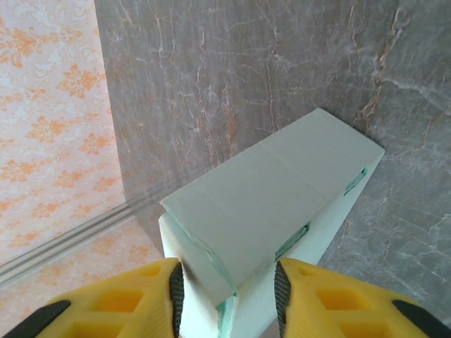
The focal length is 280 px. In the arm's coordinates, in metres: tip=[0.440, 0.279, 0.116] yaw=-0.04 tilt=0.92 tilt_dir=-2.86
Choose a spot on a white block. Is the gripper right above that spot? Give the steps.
White block: at (226, 223)
Where the gripper would land: (229, 270)
Gap right in the picture ≈ -0.012 m
Gap up in the picture ≈ 0.008 m
Picture right, in the arm's axes = (cos(yaw), sin(yaw)) = (cos(-0.04), sin(-0.04)) = (0.999, -0.040)
Picture up, in the arm's axes = (-sin(yaw), cos(yaw)) = (0.040, 0.999)
Move = gap right × picture right + gap up × picture up = -0.012 × (0.999, -0.040) + 0.008 × (0.040, 0.999) = (-0.012, 0.008) m
Goal = tip + move = (0.440, 0.279) + (-0.012, 0.008) = (0.428, 0.287) m
Distance to move = √((-0.012)² + 0.008²) = 0.014 m
Lined up (within 0.02 m)? 0.014 < 0.02, so yes
